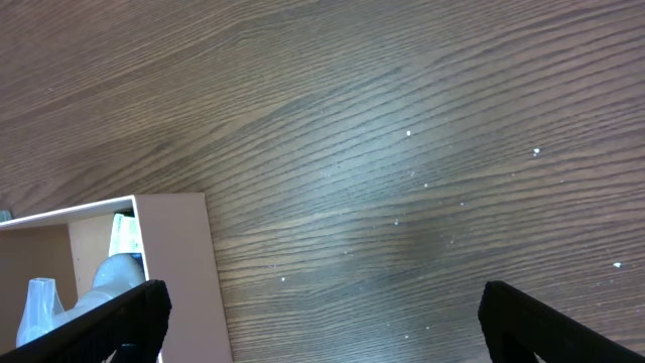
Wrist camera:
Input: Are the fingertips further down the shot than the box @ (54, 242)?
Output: yes
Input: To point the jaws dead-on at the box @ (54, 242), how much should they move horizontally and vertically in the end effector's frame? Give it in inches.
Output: 11.9 in to the left and 5.8 in down
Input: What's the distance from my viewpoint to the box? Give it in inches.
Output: about 14.5 in
